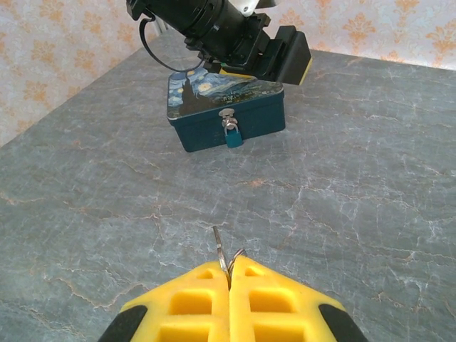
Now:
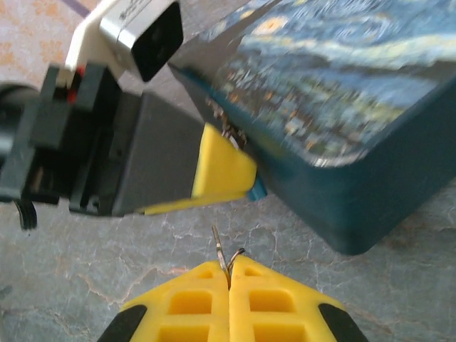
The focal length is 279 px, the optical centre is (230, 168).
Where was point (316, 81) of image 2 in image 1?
moved
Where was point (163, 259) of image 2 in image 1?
[148, 279]
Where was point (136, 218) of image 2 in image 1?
[125, 240]
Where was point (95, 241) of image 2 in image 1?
[79, 252]
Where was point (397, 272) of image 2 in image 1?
hidden
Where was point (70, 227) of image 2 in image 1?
[49, 233]
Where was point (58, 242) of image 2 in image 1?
[32, 244]
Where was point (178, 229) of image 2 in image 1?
[163, 258]
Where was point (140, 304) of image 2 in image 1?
on the gripper
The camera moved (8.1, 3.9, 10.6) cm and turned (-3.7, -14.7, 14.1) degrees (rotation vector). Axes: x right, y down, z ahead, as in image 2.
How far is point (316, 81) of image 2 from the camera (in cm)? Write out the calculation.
Match in image 1: it moved, so can't triangulate
Depth by eye ≈ 12.0 cm
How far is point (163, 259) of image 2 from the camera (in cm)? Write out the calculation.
Match in image 1: (148, 279)
Lens distortion: small
Without the rotation = (148, 279) rotated by (3.7, 14.7, -14.1) degrees = (248, 263)
Shift in x = 248 - 163 = 85 px
Pixels from centre = 248 - 230 = 18 px
Depth = (focal length * move right - pixels from centre * move ahead) / shift = (279 * 8.1 - 18 * 10.6) / 85 = (2259.9 - 190.8) / 85 = 2069.1 / 85 = 24.3 cm
